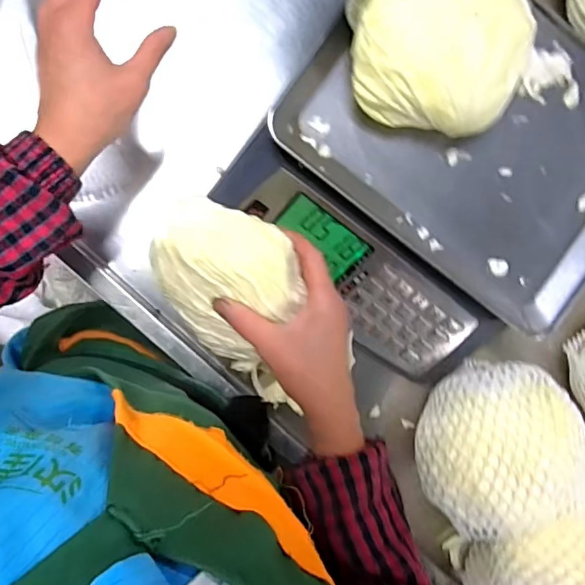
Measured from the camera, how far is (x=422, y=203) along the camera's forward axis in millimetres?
478

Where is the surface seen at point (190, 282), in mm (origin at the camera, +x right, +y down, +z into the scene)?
(-83, -8, 410)

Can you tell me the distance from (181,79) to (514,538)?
611 mm

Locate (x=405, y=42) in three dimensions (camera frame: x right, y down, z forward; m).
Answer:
(0.082, -0.184, 0.387)

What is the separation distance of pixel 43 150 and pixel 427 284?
0.36m

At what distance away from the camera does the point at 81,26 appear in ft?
1.08

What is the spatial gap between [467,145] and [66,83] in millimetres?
341

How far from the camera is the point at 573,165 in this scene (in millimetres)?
503

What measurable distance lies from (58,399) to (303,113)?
306mm

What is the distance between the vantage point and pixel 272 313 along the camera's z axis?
0.40 metres

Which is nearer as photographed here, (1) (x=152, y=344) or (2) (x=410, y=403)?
(1) (x=152, y=344)

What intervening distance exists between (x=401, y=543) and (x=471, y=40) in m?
0.37

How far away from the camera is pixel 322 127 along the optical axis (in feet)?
1.47

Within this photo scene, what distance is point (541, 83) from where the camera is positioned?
486 millimetres

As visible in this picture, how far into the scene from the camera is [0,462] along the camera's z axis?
0.20 meters

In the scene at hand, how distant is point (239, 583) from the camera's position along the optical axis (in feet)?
0.69

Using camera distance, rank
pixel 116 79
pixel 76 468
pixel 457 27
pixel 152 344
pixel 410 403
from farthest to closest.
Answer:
pixel 410 403 > pixel 152 344 > pixel 457 27 > pixel 116 79 > pixel 76 468

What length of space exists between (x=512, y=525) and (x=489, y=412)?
107 mm

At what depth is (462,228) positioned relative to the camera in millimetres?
489

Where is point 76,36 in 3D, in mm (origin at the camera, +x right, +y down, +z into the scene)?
(-141, -166, 326)

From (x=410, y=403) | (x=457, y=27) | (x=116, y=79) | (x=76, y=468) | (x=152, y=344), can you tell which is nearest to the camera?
(x=76, y=468)

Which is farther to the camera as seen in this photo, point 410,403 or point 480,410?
point 410,403

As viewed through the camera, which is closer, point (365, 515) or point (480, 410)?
point (365, 515)
